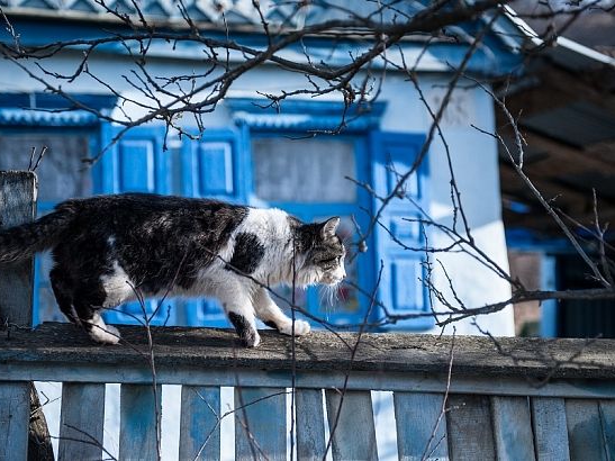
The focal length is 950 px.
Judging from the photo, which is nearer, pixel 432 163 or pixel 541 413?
pixel 541 413

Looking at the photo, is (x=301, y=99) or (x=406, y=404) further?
(x=301, y=99)

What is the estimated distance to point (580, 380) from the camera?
10.5ft

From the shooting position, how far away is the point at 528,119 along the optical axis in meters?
8.81

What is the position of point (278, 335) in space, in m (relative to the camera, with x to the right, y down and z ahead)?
(-0.11, 0.40, 3.62)

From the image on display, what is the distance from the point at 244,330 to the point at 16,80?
12.1ft

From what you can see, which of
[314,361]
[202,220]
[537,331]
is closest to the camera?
[314,361]

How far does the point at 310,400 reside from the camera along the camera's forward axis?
10.1 ft

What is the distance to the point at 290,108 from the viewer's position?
272 inches

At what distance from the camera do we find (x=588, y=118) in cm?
886

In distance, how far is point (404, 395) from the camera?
3125mm

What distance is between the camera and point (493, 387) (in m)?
3.15

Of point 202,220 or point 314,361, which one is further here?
point 202,220

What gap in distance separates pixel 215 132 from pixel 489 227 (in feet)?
7.51

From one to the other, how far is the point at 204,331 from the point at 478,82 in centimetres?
129

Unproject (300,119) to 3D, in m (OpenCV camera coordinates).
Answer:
(-0.05, -0.81, 6.95)

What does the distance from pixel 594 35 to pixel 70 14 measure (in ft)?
17.1

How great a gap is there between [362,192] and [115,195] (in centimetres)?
358

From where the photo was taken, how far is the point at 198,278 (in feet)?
12.4

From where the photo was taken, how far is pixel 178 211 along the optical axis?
3.72 meters

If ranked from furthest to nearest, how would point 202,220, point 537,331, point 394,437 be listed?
point 537,331, point 394,437, point 202,220

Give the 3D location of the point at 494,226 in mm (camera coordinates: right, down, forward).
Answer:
(1459, -31, 7417)

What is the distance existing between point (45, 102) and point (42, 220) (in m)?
3.35
